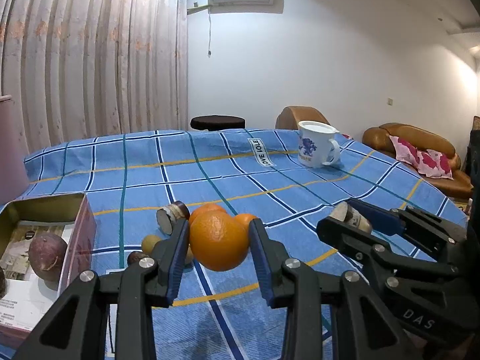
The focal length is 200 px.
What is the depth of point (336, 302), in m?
0.06
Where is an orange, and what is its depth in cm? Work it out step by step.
Pixel: (218, 238)
Opposite edges: (200, 263), (235, 219)
Apparent size = sqrt((235 - 200)^2 + (263 - 219)^2) = 56 px
Real size: about 3.3 cm
Distance = focal length * real size / apparent size = 200 * 3.3 / 56 = 11.8 cm
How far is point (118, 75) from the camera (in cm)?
132.0
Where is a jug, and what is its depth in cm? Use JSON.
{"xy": [317, 142], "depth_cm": 42.2}
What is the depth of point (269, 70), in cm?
229.9
